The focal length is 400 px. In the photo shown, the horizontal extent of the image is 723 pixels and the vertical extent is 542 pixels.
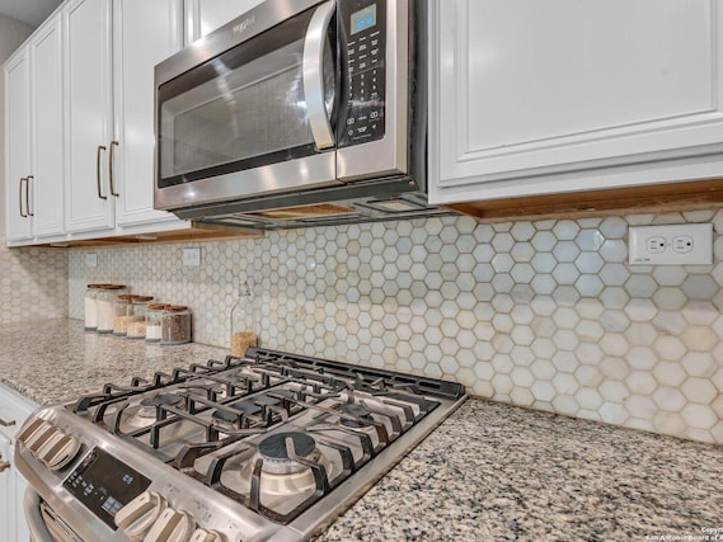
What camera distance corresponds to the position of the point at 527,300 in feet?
3.09

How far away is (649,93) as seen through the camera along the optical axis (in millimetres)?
569

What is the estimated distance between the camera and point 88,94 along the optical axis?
1573 millimetres

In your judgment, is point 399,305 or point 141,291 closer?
point 399,305

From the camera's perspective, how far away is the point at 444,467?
2.18 feet

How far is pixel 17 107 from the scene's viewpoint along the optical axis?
2081mm

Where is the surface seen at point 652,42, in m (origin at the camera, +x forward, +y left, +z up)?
(0.57, -0.40, 0.32)

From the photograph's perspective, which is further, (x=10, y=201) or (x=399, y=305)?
(x=10, y=201)

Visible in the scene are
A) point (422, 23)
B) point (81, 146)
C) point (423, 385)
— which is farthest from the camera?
point (81, 146)

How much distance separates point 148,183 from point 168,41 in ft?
1.46

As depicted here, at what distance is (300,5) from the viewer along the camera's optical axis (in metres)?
0.81

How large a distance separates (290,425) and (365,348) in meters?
0.41

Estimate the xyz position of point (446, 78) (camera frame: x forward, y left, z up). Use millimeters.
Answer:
(727, -154, 352)

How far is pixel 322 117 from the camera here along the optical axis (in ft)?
2.48

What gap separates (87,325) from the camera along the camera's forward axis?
1.98 m

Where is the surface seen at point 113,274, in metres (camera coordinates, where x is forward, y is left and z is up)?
(2.15, 1.38, -0.02)

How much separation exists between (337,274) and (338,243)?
0.10 metres

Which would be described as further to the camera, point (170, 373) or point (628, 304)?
point (170, 373)

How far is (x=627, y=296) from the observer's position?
0.84 metres

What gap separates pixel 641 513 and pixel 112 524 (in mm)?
777

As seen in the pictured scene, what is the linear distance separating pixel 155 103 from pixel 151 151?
0.20m

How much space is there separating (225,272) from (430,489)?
121cm

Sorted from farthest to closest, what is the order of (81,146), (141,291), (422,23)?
(141,291), (81,146), (422,23)
